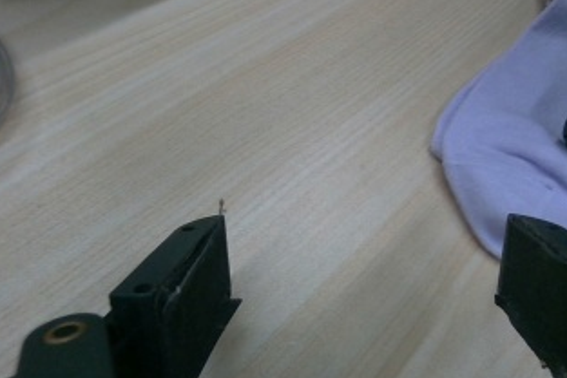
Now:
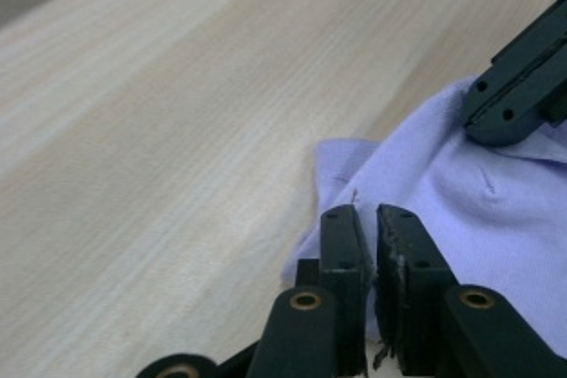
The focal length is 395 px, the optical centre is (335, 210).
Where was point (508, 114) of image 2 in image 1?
moved
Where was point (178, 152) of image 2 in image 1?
[393, 54]
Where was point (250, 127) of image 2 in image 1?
[445, 46]
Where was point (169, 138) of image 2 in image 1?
[385, 43]
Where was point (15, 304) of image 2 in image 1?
[288, 130]
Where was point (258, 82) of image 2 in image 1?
[449, 16]
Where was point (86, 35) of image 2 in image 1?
out of view
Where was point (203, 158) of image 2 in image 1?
[412, 61]
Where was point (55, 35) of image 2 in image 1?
out of view
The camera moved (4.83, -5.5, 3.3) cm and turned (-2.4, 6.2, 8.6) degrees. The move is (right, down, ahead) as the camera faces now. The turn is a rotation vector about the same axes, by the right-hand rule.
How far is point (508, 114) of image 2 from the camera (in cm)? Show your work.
In image 1: it moved, so can't triangulate
Estimated depth ≈ 11.8 cm
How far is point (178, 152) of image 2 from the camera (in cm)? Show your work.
In image 1: (393, 54)
Lens distortion: small
Without the rotation = (393, 54) rotated by (2.4, -6.2, -8.6) degrees = (325, 32)
Disparity in x = 325 − 178 = 147 px
Pixels from centre = 325 − 335 = -10 px
Depth = (focal length × move right − pixels from centre × move ahead) ÷ disparity = (395 × 4.83 − (-10) × 3.3) ÷ 147 = (1907.85 − (-33)) ÷ 147 = 1940.85 ÷ 147 = 13.2 cm
